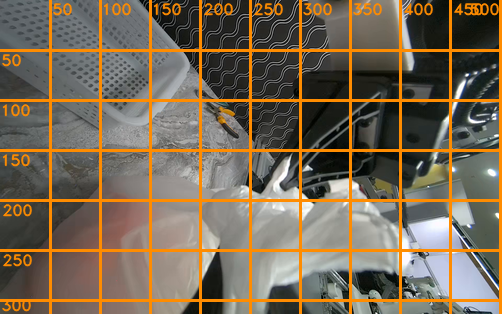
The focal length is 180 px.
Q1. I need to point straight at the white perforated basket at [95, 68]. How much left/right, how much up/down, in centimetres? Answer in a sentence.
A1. The horizontal and vertical correction to target the white perforated basket at [95, 68] is 30.0 centimeters to the left and 6.4 centimeters up.

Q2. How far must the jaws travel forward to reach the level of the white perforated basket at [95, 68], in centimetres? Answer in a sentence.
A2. The along-axis distance from the fingertips to the white perforated basket at [95, 68] works out to 31.5 centimeters.

